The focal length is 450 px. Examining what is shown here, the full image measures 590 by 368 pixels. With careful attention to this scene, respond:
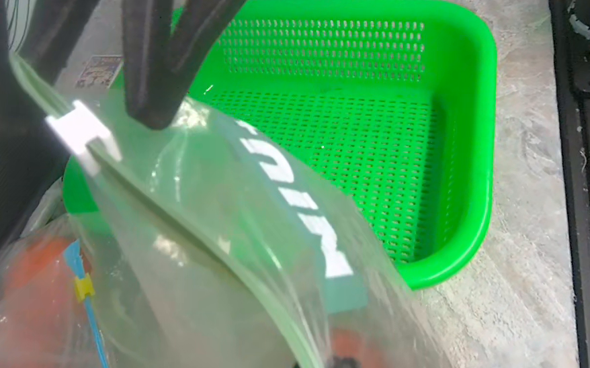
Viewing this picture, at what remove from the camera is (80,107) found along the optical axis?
11.2 centimetres

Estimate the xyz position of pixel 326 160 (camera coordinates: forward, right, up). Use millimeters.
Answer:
(470, 34, 25)

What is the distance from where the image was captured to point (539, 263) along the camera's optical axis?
378mm

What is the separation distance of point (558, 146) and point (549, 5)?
18.1cm

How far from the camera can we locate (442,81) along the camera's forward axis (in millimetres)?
451

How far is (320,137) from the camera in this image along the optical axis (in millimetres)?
485

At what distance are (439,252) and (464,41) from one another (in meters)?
0.19

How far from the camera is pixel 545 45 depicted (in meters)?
0.46

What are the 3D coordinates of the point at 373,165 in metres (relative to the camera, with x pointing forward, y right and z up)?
(0.452, 0.081, 0.019)

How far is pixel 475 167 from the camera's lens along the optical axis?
32.8cm

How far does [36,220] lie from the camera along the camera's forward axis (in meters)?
0.46

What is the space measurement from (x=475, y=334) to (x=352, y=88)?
261 mm

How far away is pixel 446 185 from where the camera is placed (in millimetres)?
418

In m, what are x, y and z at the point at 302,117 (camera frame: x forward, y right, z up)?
(0.504, 0.010, 0.071)

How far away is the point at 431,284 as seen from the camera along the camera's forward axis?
31.0 centimetres

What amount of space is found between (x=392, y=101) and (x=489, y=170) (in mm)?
178
